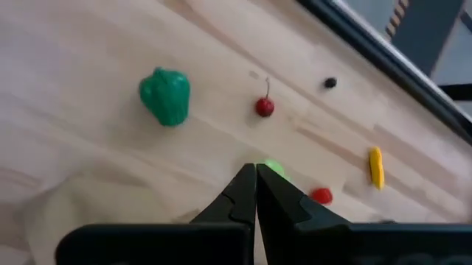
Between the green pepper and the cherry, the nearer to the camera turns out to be the green pepper.
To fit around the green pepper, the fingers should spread 4.5 centimetres.
